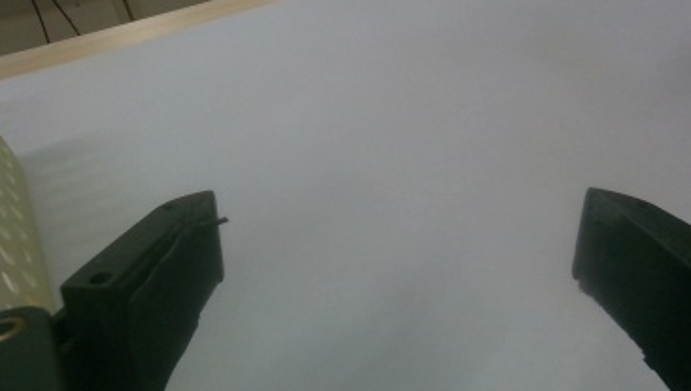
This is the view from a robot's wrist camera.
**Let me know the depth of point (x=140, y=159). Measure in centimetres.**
25.2 centimetres.

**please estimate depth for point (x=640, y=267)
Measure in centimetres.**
7.4 centimetres.

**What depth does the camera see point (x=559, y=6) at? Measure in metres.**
0.397 metres.

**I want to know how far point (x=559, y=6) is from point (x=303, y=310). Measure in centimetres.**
39.9 centimetres.

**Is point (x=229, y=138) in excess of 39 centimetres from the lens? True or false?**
False.

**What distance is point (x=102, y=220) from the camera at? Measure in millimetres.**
219 millimetres.

